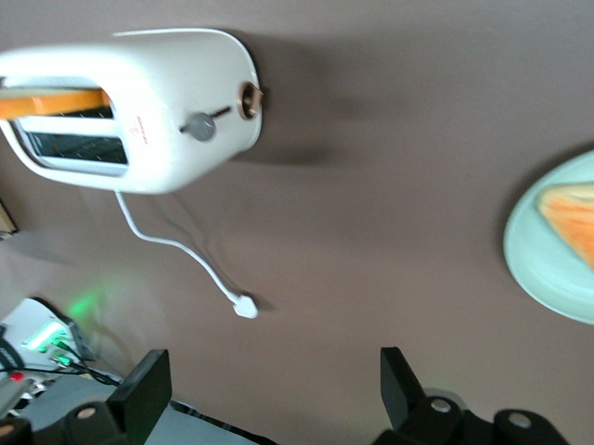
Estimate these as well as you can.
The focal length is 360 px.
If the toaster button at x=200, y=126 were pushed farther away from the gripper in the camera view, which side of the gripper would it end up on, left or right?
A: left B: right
A
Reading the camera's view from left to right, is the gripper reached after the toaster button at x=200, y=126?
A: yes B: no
A
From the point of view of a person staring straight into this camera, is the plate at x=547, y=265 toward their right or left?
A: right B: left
B
